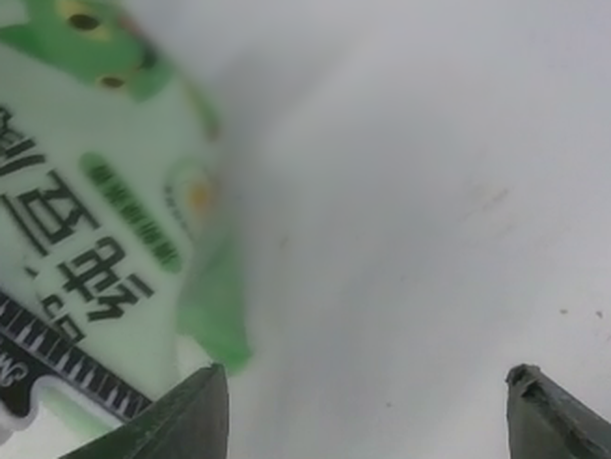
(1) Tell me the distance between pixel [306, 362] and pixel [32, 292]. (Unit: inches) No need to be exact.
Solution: 7 inches
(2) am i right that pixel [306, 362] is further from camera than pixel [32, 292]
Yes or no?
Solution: yes
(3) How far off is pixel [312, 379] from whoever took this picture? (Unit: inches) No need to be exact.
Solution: 16 inches
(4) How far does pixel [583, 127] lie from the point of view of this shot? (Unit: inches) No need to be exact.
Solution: 18 inches
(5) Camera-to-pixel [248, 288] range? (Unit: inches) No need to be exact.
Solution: 16 inches
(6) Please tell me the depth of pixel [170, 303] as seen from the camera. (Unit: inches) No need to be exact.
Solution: 11 inches
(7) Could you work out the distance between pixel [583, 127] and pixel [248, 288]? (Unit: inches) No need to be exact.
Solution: 9 inches
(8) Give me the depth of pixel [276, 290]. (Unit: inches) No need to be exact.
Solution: 16 inches
